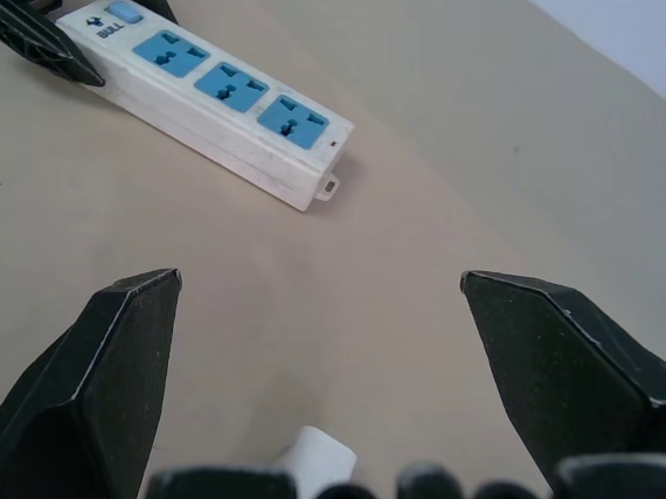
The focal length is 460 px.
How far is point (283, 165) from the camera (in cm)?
24.7
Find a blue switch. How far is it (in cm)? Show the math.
Position in the image: (119, 8)
Endpoints: (111, 3), (140, 20)
Size in pixels = sqrt((140 - 111)^2 + (20 - 3)^2) = 34 px
Physical size: about 2.0 cm
Depth = focal length * physical size / size in pixels = 460 * 2.0 / 34 = 27.1 cm
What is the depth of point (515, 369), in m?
0.083
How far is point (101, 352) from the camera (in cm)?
6.4
